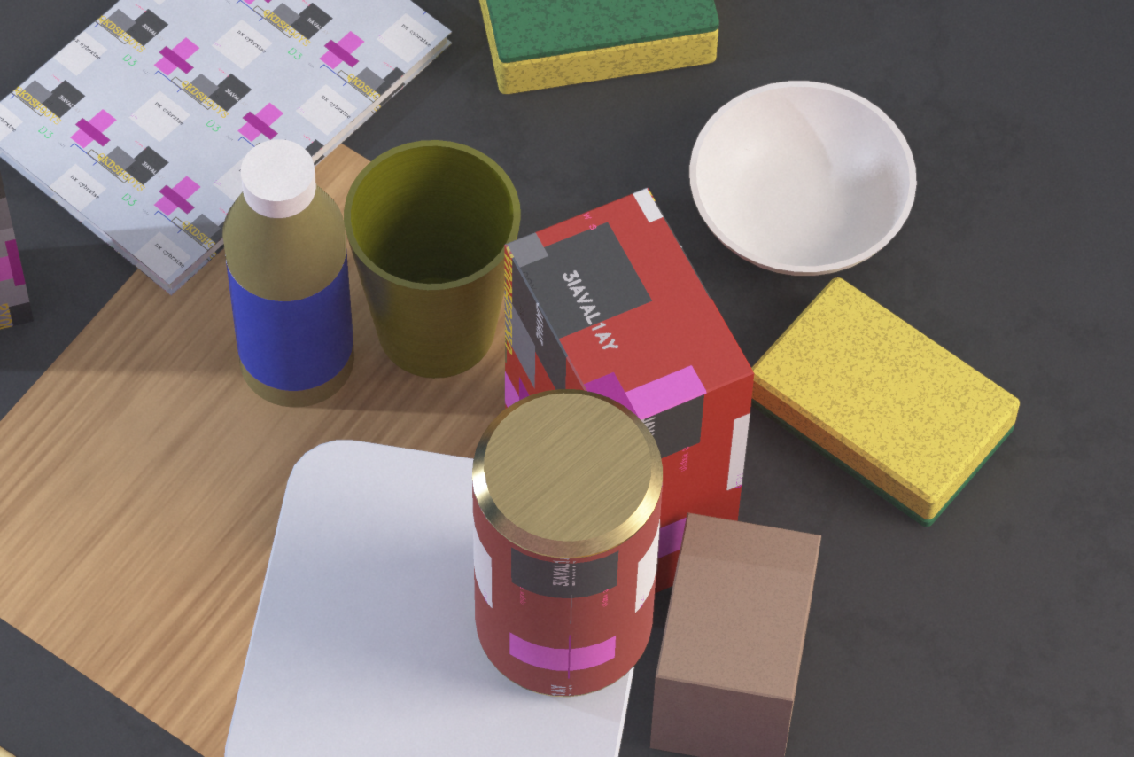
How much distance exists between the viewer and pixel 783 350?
63.51 inches

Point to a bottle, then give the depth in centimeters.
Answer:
(288,279), 153.1 centimeters

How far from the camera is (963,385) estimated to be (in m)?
1.606

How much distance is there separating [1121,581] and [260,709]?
1.384 feet

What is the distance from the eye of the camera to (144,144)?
168.0 cm

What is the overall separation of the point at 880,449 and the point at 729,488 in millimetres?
94

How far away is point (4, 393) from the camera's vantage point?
1.627 m

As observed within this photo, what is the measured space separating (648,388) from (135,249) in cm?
31.4

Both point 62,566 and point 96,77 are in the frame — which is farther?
point 96,77

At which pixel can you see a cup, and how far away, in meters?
(432, 239), 1.632 meters

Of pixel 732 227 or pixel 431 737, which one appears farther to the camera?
pixel 732 227

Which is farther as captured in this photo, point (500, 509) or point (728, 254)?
point (728, 254)

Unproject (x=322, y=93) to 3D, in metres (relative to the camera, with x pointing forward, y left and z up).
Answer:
(1.695, 0.112, 0.131)

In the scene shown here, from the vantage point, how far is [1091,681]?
1564 millimetres

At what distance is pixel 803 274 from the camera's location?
163.3 centimetres

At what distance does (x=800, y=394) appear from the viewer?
1602 millimetres

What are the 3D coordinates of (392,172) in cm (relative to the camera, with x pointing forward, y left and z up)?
(158.7, 7.5, 8.9)

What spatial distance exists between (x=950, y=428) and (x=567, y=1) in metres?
0.275

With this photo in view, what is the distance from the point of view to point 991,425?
1596 mm
